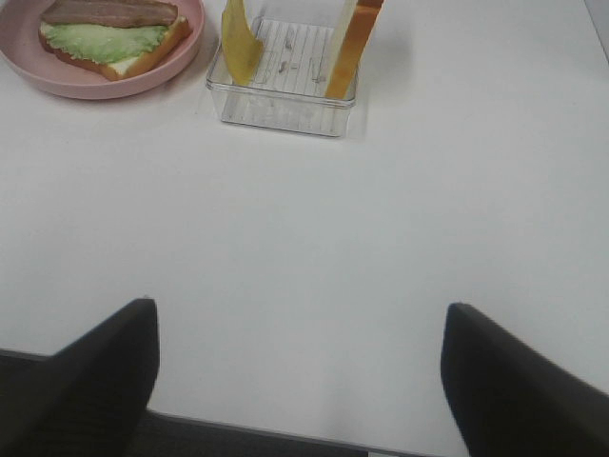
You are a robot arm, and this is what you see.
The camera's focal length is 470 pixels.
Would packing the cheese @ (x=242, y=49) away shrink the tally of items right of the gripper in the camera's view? No.
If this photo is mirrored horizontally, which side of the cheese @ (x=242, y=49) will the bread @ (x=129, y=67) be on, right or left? Right.
